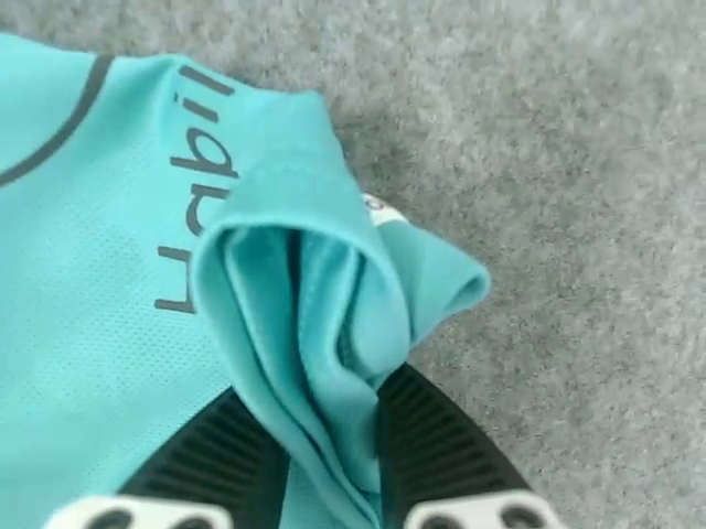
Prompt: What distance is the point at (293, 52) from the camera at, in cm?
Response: 13.4 cm

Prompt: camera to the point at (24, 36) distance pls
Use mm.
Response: 115 mm

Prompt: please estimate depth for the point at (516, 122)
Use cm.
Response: 15.6 cm

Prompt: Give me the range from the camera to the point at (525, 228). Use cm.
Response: 16.8 cm

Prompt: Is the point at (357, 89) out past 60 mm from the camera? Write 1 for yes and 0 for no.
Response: 1

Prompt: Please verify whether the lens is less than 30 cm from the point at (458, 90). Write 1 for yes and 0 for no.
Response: 1

